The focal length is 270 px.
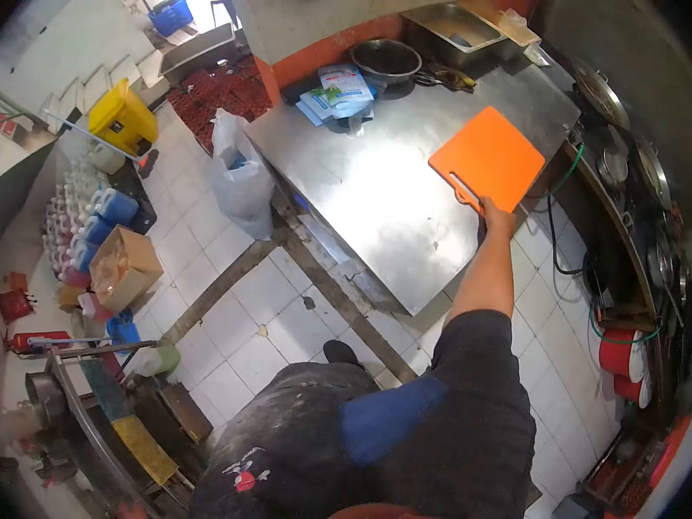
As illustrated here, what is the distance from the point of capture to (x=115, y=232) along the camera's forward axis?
3.814 feet

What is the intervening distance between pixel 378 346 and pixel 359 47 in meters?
1.339

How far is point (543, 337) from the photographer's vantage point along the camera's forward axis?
1343 millimetres

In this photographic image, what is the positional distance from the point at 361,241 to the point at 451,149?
1.143 feet

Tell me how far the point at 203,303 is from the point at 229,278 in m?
0.238

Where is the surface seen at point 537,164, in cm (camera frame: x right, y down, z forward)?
(58.9, -29.2, 61.5)

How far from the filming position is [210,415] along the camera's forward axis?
128.5 centimetres

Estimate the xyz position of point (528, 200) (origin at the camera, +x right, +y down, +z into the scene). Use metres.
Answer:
(1.221, -0.393, 1.427)

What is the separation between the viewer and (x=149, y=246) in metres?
1.368

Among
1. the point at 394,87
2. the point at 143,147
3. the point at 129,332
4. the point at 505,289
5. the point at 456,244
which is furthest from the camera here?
the point at 143,147

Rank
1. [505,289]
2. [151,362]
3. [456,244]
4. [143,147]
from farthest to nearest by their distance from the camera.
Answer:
[143,147]
[151,362]
[456,244]
[505,289]

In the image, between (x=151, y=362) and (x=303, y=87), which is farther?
(x=151, y=362)

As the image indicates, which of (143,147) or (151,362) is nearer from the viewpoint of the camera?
(151,362)

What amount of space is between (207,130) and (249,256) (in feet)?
2.470

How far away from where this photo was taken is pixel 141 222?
1.369 m

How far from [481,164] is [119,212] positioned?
6.126 ft

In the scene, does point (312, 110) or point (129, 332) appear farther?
point (129, 332)

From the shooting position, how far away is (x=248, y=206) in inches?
42.84

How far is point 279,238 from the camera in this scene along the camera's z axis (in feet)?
4.669

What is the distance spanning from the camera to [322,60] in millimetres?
590

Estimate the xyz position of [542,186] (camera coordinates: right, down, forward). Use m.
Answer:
(1.335, -0.493, 1.380)

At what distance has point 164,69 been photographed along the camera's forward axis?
3.343 ft

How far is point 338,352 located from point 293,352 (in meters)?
0.244
